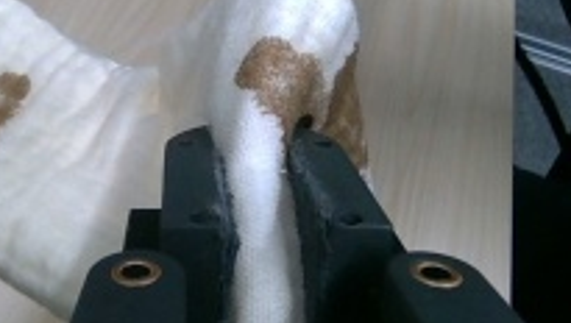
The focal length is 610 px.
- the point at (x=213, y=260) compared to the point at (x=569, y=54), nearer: the point at (x=213, y=260)
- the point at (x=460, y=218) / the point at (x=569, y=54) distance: 1344mm
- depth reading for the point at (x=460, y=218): 369mm
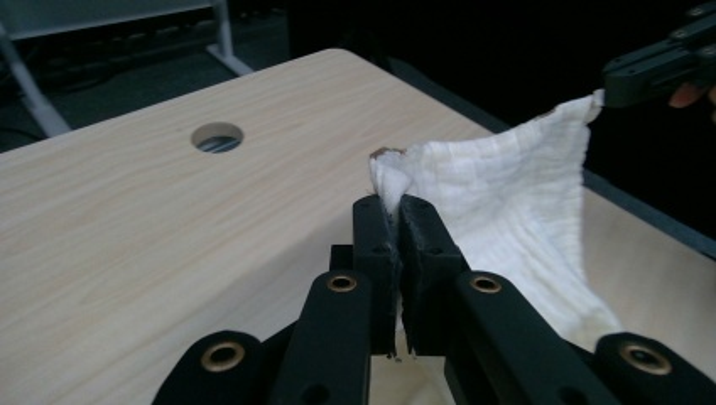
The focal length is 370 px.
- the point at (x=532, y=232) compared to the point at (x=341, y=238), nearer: the point at (x=532, y=232)
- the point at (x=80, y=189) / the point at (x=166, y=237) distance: 90mm
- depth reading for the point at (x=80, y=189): 296mm
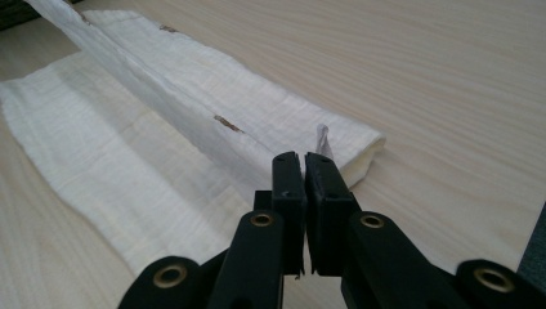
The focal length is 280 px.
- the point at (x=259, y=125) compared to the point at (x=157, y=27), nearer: the point at (x=259, y=125)
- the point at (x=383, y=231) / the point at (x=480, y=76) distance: 235mm
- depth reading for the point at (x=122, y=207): 173mm
